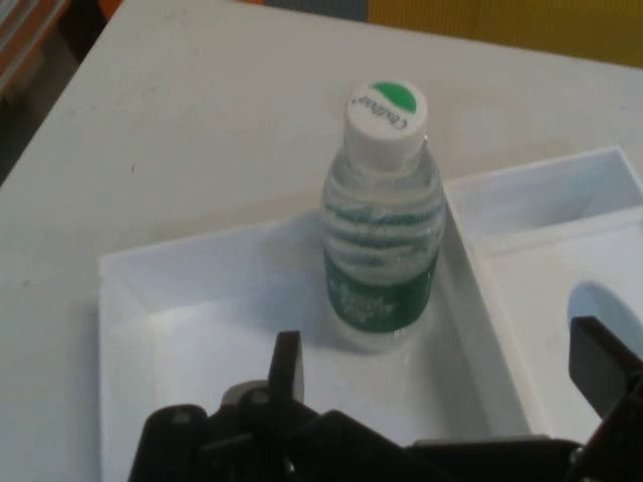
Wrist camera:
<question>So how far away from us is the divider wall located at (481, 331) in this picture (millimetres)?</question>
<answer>326 mm</answer>
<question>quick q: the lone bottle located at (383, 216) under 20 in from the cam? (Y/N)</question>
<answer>Y</answer>
